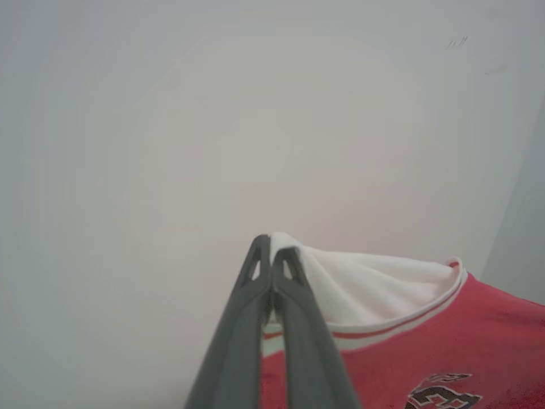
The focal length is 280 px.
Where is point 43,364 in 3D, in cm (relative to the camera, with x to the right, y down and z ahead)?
(-27.1, 19.1, 32.2)

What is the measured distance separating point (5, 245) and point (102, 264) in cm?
10.2

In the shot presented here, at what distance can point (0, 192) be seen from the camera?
0.297 metres

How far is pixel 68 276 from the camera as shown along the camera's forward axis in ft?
1.089

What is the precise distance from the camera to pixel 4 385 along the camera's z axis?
311 mm

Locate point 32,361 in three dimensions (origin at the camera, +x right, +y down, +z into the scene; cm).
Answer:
(-28.3, 18.6, 31.9)

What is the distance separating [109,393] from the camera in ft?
1.091

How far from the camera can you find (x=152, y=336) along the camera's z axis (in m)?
0.378

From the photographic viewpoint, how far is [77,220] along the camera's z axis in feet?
1.082

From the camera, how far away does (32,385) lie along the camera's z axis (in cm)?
32.0

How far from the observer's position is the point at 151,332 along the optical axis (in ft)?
1.235

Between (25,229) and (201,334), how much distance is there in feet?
0.858

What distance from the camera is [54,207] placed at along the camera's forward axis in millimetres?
320

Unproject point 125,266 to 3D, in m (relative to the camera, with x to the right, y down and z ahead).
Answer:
(-0.189, 0.079, 0.357)

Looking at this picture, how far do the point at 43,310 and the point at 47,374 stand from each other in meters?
0.082
